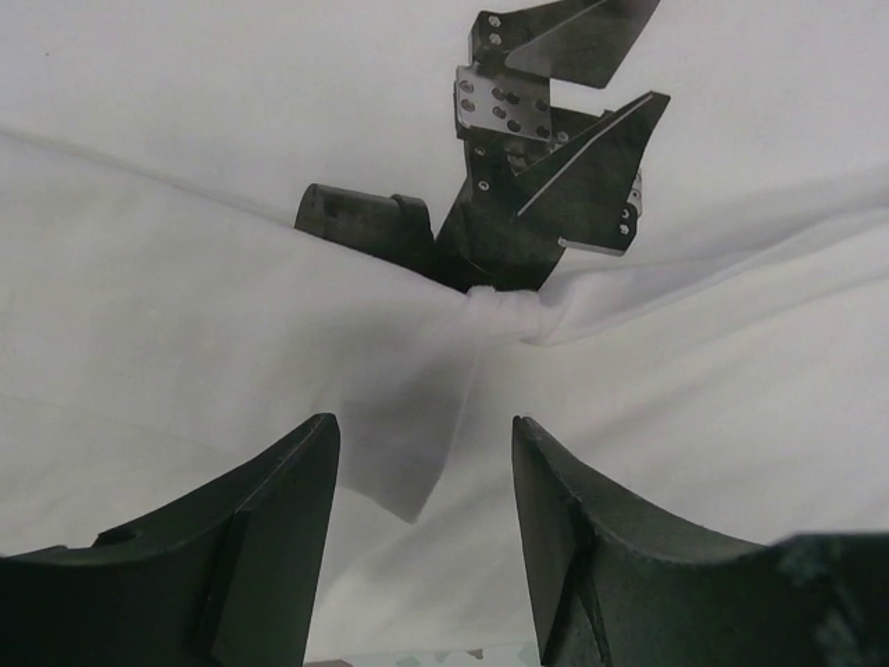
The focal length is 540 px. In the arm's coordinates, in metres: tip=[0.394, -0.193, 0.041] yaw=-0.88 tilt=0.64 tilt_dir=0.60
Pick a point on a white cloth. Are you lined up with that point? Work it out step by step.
White cloth: at (709, 364)
Spot straight below the gripper: (421, 397)
Error right in the picture ≈ 0.096 m
Error up in the picture ≈ 0.010 m
Picture right, in the arm's axes = (cos(yaw), sin(yaw)) = (cos(-0.88), sin(-0.88)) = (0.637, -0.771)
Picture up, in the arm's axes = (-sin(yaw), cos(yaw)) = (0.771, 0.637)
Move = error right · picture right + error up · picture up = 0.096 · (0.637, -0.771) + 0.010 · (0.771, 0.637) = (0.069, -0.068) m
Target = tip + move = (0.394, -0.193) + (0.069, -0.068) = (0.463, -0.261) m
Length of the move = √(0.069² + (-0.068)²) = 0.097 m
Lined up (within 0.02 m)? 0.097 ≥ 0.02, so no
